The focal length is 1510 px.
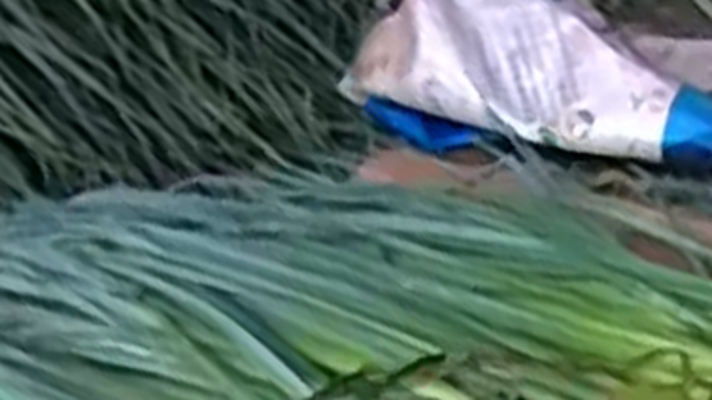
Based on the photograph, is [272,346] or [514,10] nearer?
[272,346]

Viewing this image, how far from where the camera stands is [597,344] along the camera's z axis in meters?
0.68

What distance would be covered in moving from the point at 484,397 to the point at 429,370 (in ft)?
0.10

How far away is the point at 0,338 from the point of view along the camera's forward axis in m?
0.80

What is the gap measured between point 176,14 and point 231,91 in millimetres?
118

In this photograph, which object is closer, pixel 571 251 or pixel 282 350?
pixel 282 350

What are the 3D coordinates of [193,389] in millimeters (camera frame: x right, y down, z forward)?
(-71, 84, 675)

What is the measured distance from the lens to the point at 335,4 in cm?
178.0

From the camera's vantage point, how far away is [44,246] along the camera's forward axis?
91.1cm

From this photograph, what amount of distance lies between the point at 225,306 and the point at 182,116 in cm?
93.2

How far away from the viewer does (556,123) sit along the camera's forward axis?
5.400 ft

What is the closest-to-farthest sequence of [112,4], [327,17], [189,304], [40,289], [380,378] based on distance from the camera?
[380,378] → [189,304] → [40,289] → [112,4] → [327,17]

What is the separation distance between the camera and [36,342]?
0.77 metres

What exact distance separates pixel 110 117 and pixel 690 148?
0.61 metres

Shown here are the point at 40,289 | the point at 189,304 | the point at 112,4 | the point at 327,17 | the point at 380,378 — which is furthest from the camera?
the point at 327,17

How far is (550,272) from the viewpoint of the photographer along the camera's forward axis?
0.77m

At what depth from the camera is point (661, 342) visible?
67.0 cm

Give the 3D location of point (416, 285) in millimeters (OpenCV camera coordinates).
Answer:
(31, 44, 770)

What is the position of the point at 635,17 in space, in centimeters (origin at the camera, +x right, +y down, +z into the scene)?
(39.3, -25.7, 209.3)

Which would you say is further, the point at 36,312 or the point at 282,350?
the point at 36,312

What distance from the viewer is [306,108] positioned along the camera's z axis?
1783 mm

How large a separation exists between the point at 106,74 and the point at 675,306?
3.185ft

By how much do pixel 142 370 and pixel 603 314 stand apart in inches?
8.55
